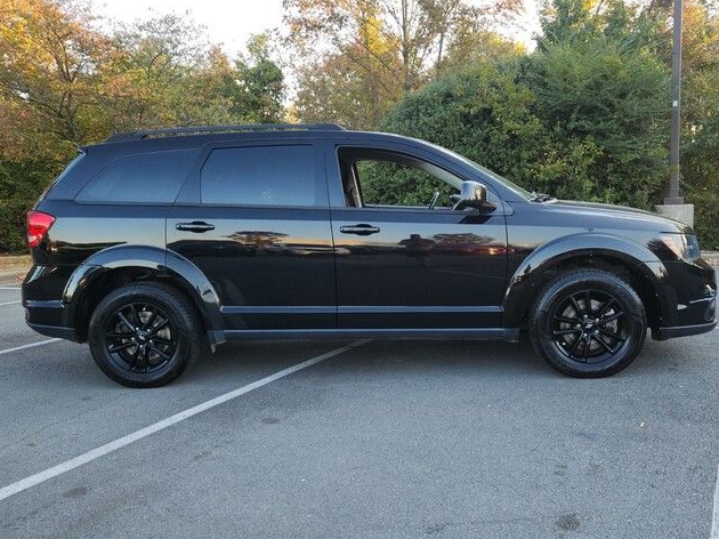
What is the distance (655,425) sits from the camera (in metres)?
3.55

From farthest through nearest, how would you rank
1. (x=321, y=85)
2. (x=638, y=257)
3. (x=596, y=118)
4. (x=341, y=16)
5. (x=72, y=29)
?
1. (x=321, y=85)
2. (x=341, y=16)
3. (x=72, y=29)
4. (x=596, y=118)
5. (x=638, y=257)

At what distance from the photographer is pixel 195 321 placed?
4503 millimetres

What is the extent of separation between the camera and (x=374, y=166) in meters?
11.1

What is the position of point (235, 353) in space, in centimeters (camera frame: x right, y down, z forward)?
(-115, 78, 544)

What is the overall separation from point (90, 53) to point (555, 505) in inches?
539

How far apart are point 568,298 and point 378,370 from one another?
1592 mm

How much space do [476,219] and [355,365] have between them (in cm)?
160

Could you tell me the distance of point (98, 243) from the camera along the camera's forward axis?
14.5 feet

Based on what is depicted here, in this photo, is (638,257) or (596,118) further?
(596,118)

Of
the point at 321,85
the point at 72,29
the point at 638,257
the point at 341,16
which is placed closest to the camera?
the point at 638,257

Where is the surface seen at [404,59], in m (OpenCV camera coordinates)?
(1.34, -6.23, 17.37)

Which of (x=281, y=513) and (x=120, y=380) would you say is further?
(x=120, y=380)

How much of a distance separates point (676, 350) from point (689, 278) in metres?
1.00

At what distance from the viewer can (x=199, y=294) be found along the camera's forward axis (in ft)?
14.5

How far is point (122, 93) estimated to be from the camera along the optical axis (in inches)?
509

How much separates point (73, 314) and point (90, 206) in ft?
2.76

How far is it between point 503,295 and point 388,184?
278 inches

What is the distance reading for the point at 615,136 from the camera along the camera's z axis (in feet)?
34.1

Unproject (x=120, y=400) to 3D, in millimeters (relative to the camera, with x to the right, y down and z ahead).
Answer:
(-1762, 963, 4304)

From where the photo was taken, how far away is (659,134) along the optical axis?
11.1 m

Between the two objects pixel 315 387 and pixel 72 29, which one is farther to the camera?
pixel 72 29

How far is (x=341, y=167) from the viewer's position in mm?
4610
